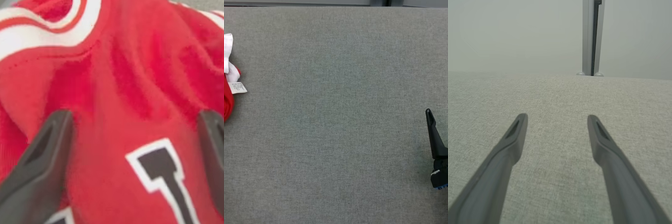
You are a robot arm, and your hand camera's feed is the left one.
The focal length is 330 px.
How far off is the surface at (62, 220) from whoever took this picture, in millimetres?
The surface at (62, 220) sits about 86 mm away.
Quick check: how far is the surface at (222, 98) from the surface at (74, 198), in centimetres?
Approximately 5.6 cm.
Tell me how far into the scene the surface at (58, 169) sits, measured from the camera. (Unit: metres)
It's roughly 0.088 m from the lens.
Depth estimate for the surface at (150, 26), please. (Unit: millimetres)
120 mm from the camera.
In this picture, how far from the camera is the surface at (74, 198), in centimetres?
Depth: 8.7 cm.
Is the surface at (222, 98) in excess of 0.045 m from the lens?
yes
